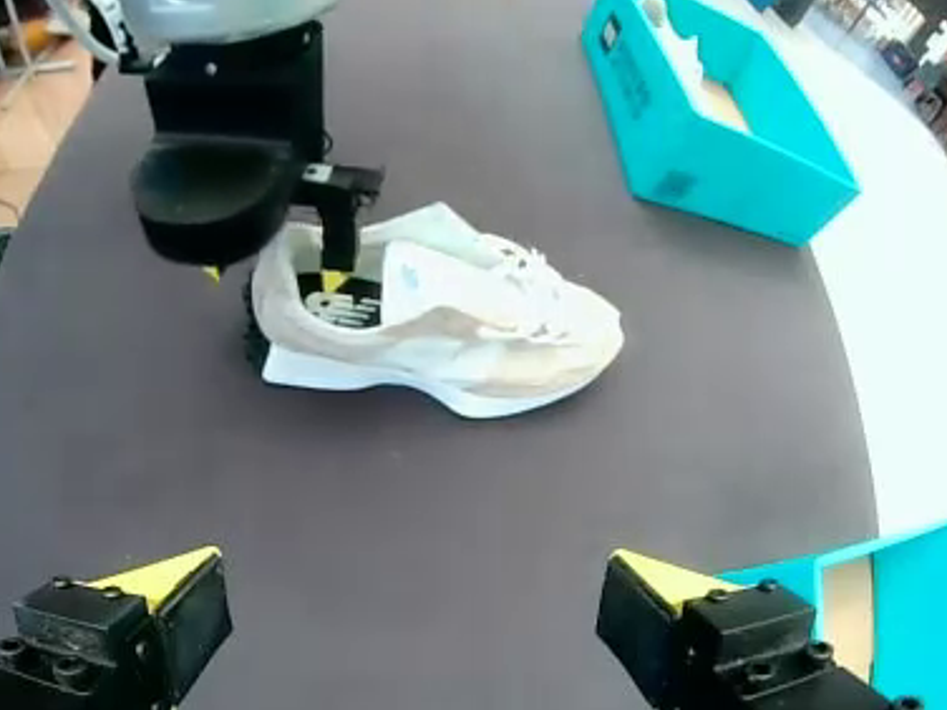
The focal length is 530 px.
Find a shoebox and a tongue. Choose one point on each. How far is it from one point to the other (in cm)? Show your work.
Shoebox: at (746, 157), depth ≈ 46.0 cm
Tongue: at (421, 278), depth ≈ 34.1 cm
Offset across the image ≈ 39.1 cm
Depth offset = 46.0 − 34.1 = 11.9 cm
Total distance = √(offset across the image² + depth offset²) = √(39.1² + 11.9²) = 40.9 cm
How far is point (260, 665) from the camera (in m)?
0.31
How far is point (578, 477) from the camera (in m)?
0.41
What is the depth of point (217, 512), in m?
0.35
